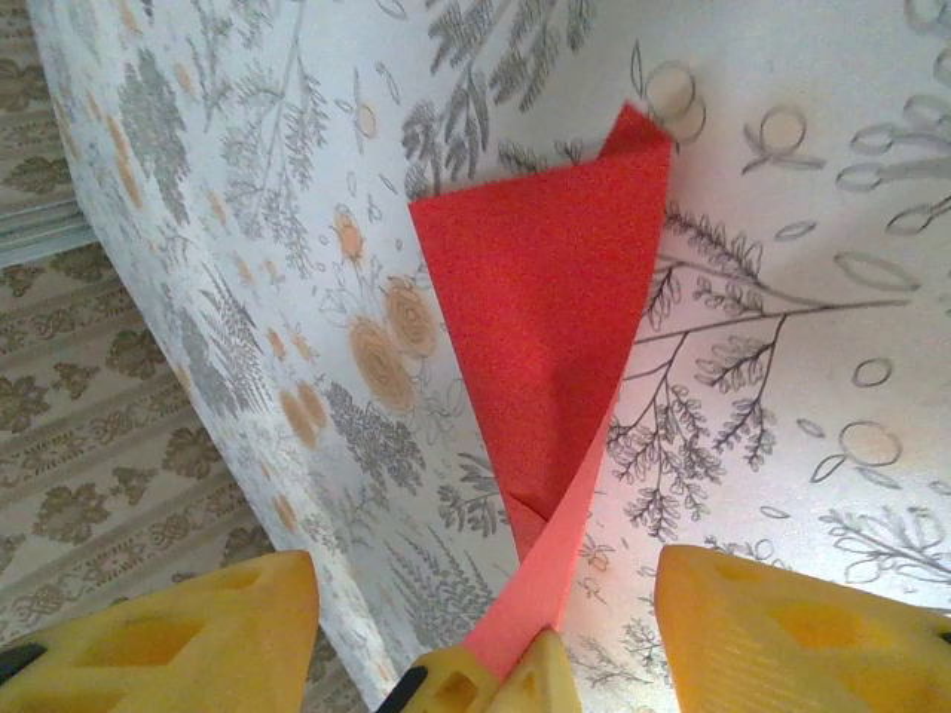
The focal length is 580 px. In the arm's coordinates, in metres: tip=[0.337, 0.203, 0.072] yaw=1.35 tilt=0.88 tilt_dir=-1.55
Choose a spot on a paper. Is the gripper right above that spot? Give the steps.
Paper: pixel (550, 342)
Going straight down, the gripper lands at: (695, 413)
Error right in the image ~ -0.038 m
Error up in the image ~ 0.001 m
Image right, in the arm's axes = (cos(yaw), sin(yaw)) = (cos(1.35), sin(1.35)) = (0.219, 0.976)
Image up, in the arm's axes = (-sin(yaw), cos(yaw)) = (-0.976, 0.219)
Move = error right * image right + error up * image up = -0.038 * (0.219, 0.976) + 0.001 * (-0.976, 0.219) = (-0.009, -0.037) m
New position = tip + move = (0.337, 0.203) + (-0.009, -0.037) = (0.328, 0.166) m
Distance to move = sqrt((-0.009)**2 + (-0.037)**2) = 0.038 m
Lined up (within 0.02 m)? 0.038 >= 0.02, so no
